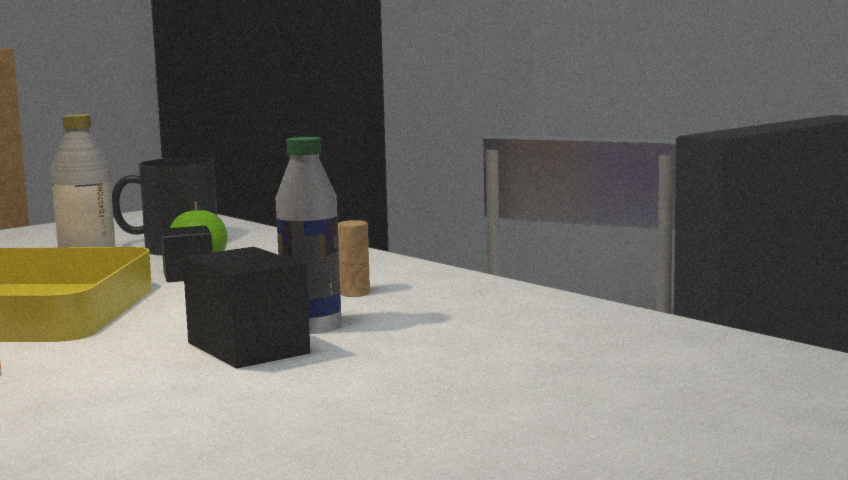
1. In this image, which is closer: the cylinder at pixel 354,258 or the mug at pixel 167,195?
the cylinder
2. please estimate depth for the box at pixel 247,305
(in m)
0.962 m
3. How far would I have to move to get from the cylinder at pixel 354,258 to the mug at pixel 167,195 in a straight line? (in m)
0.333 m
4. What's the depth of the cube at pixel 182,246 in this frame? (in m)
1.281 m
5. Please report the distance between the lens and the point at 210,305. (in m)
0.991 m
